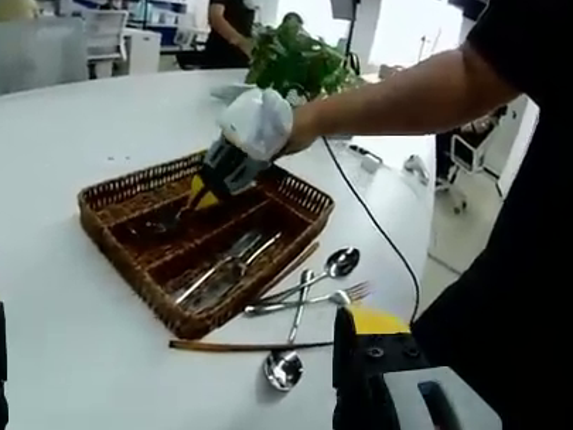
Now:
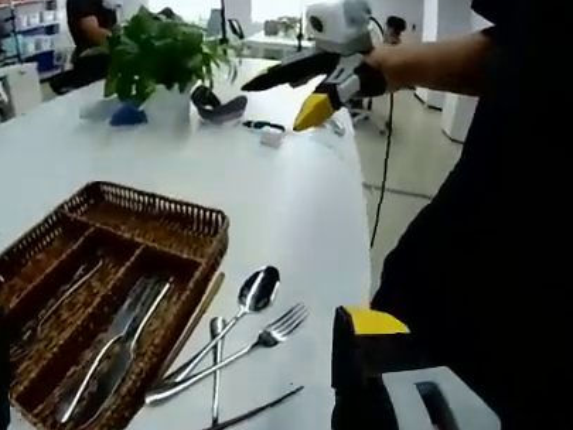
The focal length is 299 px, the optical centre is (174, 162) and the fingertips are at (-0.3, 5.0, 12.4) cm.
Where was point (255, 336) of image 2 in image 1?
[332, 292]
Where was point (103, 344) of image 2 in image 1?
[220, 260]
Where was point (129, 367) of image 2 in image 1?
[238, 281]
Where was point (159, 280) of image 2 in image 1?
[271, 231]
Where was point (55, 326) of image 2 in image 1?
[180, 236]
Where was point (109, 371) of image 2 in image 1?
[220, 280]
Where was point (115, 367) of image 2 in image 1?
[226, 278]
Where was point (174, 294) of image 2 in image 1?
[282, 243]
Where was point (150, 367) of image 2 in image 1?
[253, 287]
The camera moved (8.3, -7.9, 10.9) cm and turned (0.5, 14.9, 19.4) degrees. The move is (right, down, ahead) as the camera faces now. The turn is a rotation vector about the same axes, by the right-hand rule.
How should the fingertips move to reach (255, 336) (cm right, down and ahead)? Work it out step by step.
Match in image 1: (332, 292)
Lens distortion: too large to triangulate
Depth by eye ~ 28.8 cm
Right of the camera ~ 9.1 cm
Down from the camera ~ 19.6 cm
Offset = (right, down, depth) - fingertips = (9.1, 19.6, 28.8) - (-0.3, 5.0, 12.4) = (9.4, 14.6, 16.4) cm
Between the fingers? no
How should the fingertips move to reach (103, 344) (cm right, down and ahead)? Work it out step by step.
Match in image 1: (220, 260)
Lens distortion: too large to triangulate
Depth by eye ~ 28.1 cm
Right of the camera ~ -7.8 cm
Down from the camera ~ 20.1 cm
Offset = (right, down, depth) - fingertips = (-7.8, 20.1, 28.1) - (-0.3, 5.0, 12.4) = (-7.5, 15.1, 15.7) cm
Between the fingers? no
